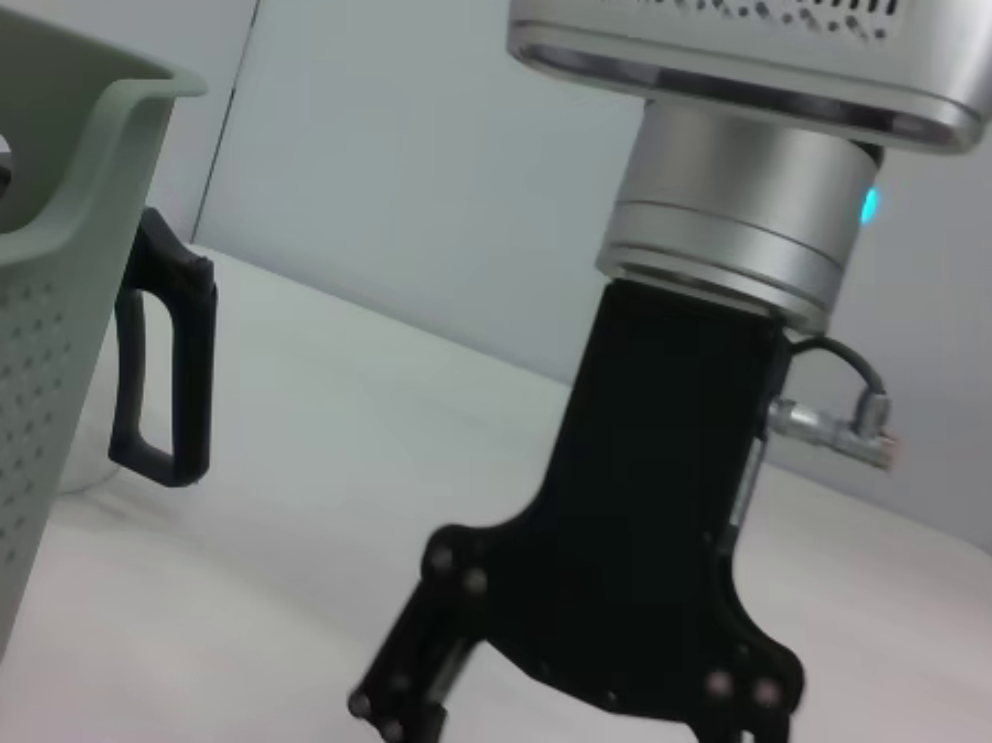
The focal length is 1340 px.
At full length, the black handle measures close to ten centimetres.
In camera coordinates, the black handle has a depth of fifty centimetres.
